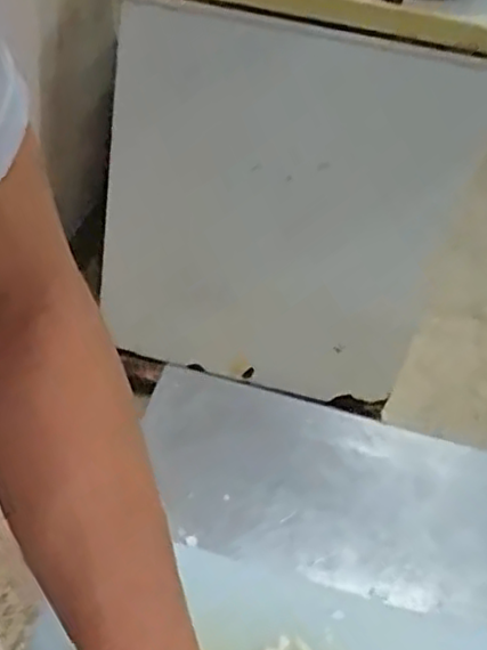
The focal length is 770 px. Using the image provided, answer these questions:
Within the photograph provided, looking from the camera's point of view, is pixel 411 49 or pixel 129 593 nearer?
pixel 129 593

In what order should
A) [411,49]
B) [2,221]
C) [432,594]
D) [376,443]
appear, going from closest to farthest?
[2,221]
[432,594]
[376,443]
[411,49]

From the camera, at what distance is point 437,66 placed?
1.288 meters

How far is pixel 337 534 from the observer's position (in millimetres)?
576

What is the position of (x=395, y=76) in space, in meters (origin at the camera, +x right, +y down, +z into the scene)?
(0.252, -0.415, 1.322)

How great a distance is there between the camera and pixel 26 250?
35.2 cm

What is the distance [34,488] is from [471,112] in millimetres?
1122

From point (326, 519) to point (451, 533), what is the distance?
9.6 cm

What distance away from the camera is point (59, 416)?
35.7 cm

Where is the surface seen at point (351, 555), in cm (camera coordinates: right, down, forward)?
(7.7, 16.6, 56.4)

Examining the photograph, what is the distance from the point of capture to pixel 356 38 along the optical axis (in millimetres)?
1328

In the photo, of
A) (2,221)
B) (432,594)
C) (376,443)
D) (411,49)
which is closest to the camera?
(2,221)

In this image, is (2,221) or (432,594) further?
(432,594)

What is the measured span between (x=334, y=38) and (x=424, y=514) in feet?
3.223

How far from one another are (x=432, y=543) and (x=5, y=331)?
1.235 ft

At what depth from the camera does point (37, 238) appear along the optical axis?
1.167 ft

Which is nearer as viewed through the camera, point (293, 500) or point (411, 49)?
point (293, 500)

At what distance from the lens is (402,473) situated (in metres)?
0.632

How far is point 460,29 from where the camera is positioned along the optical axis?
4.204ft

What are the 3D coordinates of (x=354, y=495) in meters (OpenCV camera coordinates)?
(0.084, 0.131, 0.604)

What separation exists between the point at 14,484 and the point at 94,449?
1.83 inches

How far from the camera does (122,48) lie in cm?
136.7

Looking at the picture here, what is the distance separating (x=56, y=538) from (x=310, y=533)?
25.3cm
